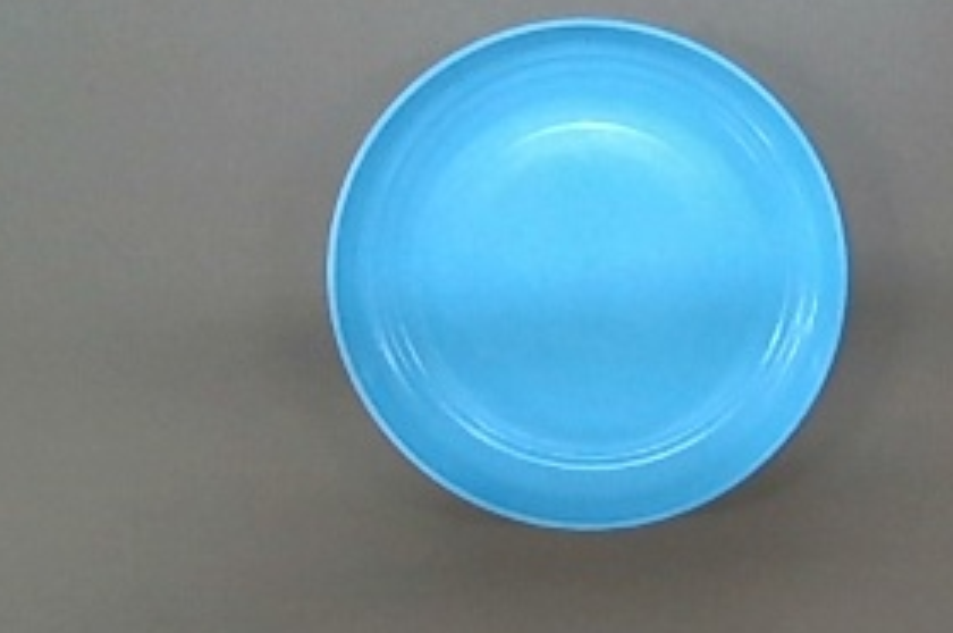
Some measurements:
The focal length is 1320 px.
In the real world, how wide is the blue plate @ (590, 277), in millimeters? Just the number. 197
what is distance of the blue plate @ (590, 277) to the camera
I need it in millimeters. Just the number. 519
